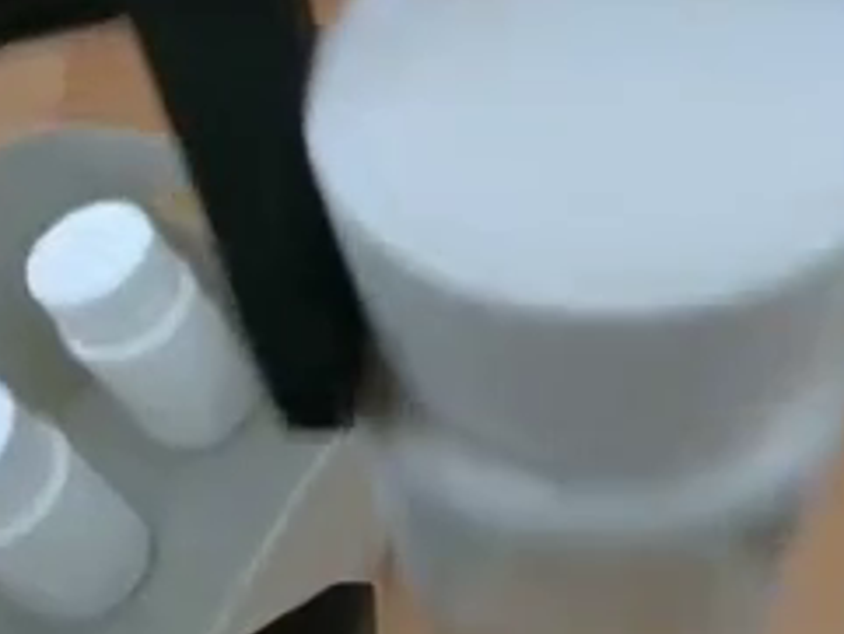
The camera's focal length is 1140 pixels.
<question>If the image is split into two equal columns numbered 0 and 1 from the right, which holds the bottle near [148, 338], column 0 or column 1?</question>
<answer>Column 1</answer>
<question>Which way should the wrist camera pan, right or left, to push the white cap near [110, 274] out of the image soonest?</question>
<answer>Right</answer>
